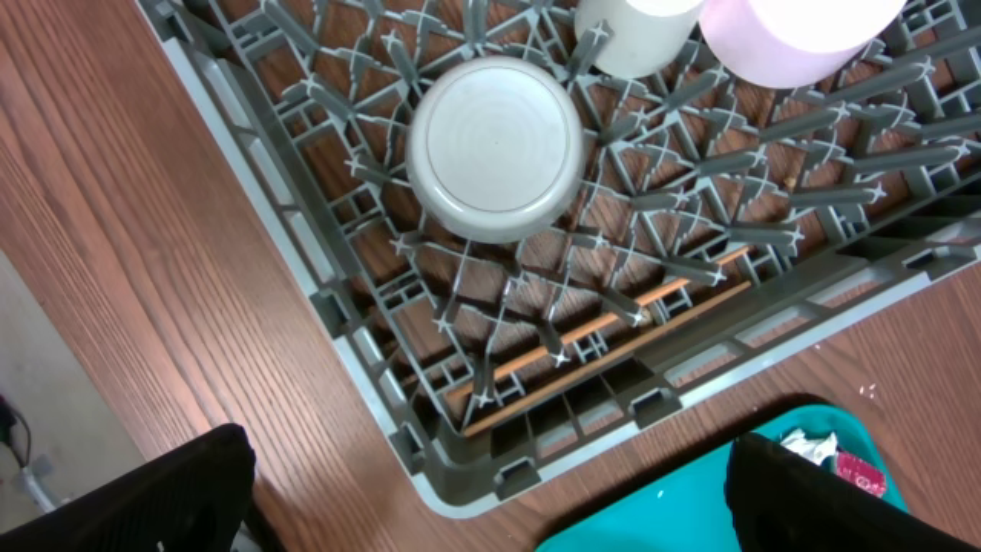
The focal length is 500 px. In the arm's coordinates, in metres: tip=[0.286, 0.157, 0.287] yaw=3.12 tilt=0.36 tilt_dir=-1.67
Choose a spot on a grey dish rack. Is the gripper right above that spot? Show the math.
Grey dish rack: pixel (894, 250)
Spot straight below the gripper: (480, 283)
Gap right in the image ≈ 0.272 m
Gap up in the image ≈ 0.030 m
Image right, in the arm's axes = (cos(yaw), sin(yaw)) = (cos(3.12), sin(3.12)) = (-1.000, 0.022)
Image up, in the arm's axes = (-sin(yaw), cos(yaw)) = (-0.022, -1.000)
Move = gap right × image right + gap up × image up = 0.272 × (-1.000, 0.022) + 0.030 × (-0.022, -1.000) = (-0.273, -0.024) m
Target = tip + move = (0.286, 0.157) + (-0.273, -0.024) = (0.013, 0.133) m
Distance to move = √((-0.273)² + (-0.024)²) = 0.274 m
Lined up (within 0.02 m)? 0.274 ≥ 0.02, so no
